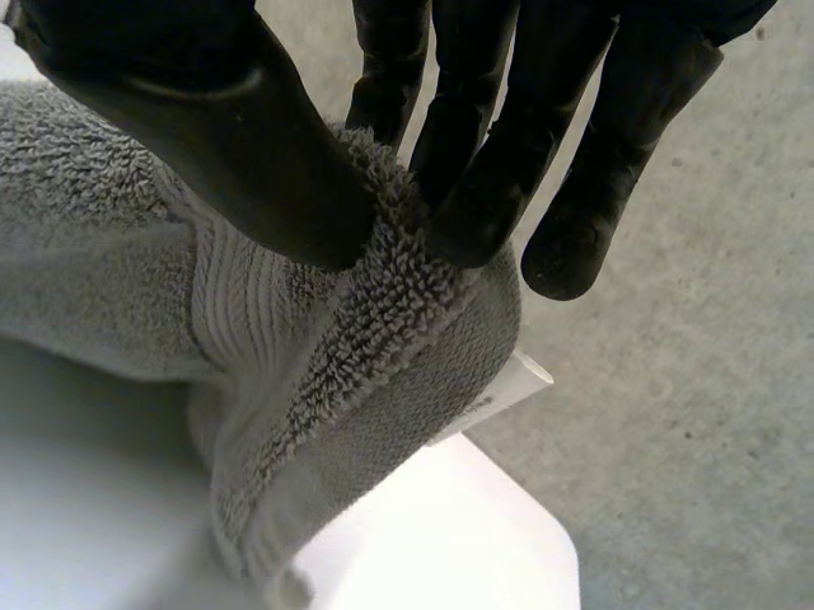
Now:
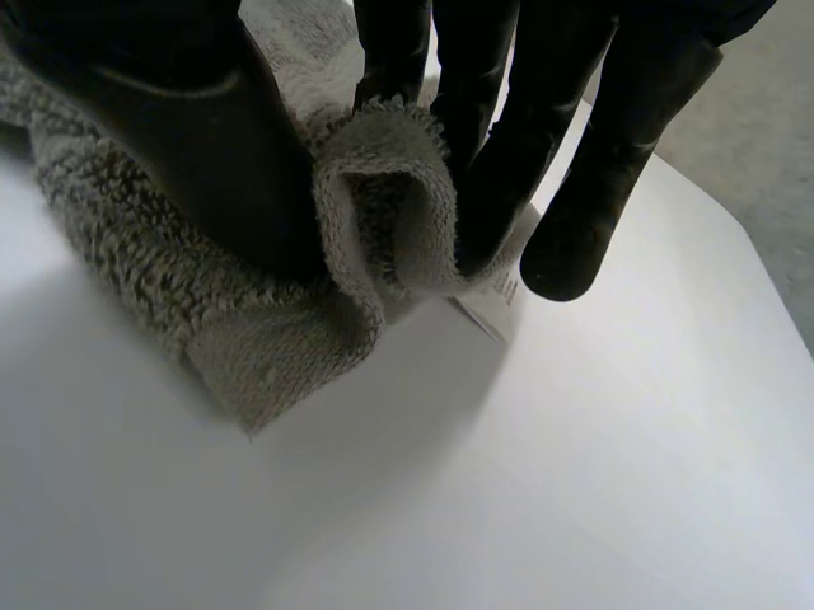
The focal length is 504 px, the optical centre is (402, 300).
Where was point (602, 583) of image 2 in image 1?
out of view
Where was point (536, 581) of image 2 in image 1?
out of view
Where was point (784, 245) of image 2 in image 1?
[614, 565]
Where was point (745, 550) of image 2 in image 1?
out of view
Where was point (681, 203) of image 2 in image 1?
[515, 541]
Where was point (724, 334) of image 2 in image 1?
out of view
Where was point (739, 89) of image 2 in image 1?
[567, 442]
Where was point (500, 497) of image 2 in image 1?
out of view
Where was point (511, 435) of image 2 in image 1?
out of view
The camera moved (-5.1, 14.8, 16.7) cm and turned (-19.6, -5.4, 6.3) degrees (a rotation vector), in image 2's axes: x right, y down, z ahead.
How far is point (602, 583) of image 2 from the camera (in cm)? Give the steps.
In image 1: out of view, so can't triangulate
Estimated depth ≈ 15.0 cm
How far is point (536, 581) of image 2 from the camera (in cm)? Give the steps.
In image 1: out of view, so can't triangulate
Estimated depth ≈ 13.9 cm
